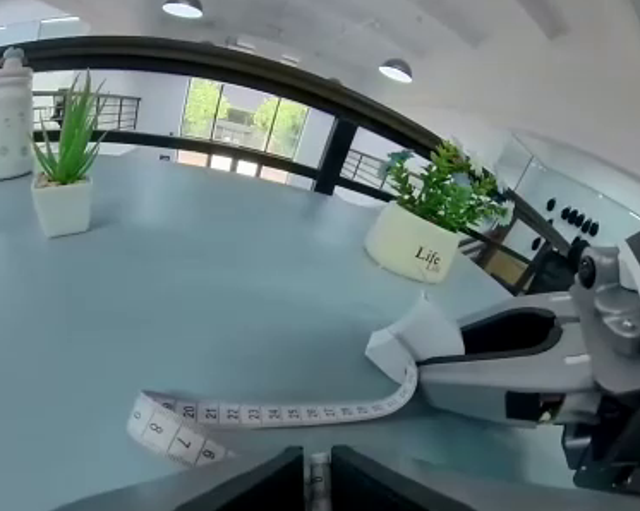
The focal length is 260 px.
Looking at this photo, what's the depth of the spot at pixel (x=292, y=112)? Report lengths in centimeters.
roughly 549.6 centimeters
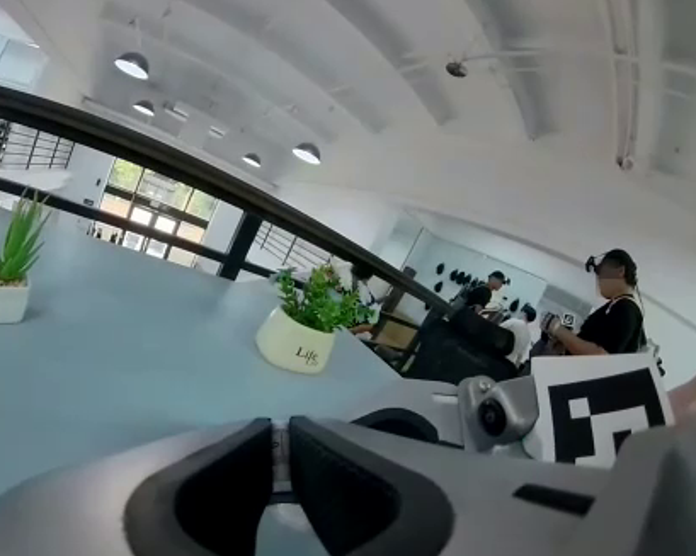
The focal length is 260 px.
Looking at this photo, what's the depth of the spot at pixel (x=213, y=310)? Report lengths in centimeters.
roughly 42.2 centimeters
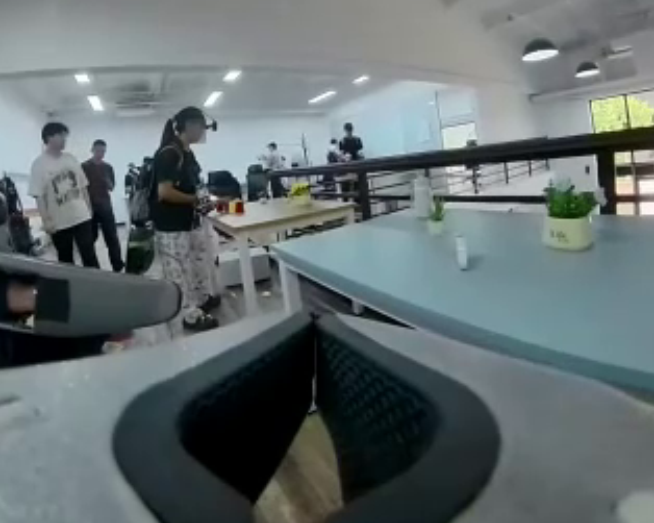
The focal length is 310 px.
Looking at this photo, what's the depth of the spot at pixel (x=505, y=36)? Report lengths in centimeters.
roughly 437.9 centimeters
